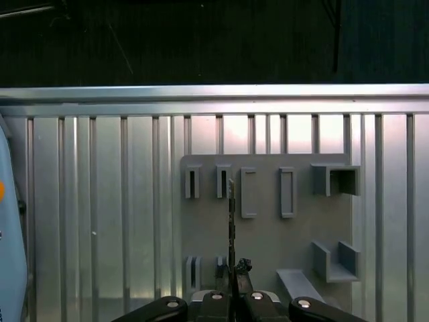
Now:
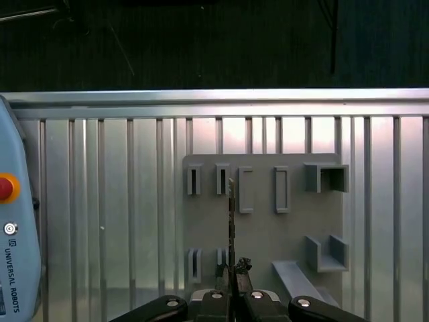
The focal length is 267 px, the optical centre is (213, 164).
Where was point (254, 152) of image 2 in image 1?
[257, 152]
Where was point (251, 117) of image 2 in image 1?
[254, 114]
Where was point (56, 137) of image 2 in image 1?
[45, 136]
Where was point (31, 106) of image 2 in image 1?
[18, 102]
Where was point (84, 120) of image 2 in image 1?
[74, 118]
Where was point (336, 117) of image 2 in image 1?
[345, 114]
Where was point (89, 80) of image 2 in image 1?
[87, 79]
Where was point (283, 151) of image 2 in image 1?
[289, 151]
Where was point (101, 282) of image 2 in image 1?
[93, 292]
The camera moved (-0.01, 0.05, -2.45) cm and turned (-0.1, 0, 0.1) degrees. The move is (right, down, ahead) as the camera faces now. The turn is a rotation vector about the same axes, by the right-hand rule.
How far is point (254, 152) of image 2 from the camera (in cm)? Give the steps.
In image 1: (257, 152)
Lens distortion: small
Without the rotation = (257, 152) rotated by (0.1, 0, -0.1) degrees = (257, 151)
Shift in x = 257 - 254 = 3 px, too small to triangulate
Depth by eye ~ 35.3 cm
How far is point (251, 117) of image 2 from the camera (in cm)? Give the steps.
In image 1: (254, 114)
Lens distortion: small
Without the rotation = (254, 114) rotated by (0.1, 0, -0.1) degrees = (254, 113)
Shift in y = 113 - 117 = -4 px, too small to triangulate
Depth by eye ~ 35.5 cm
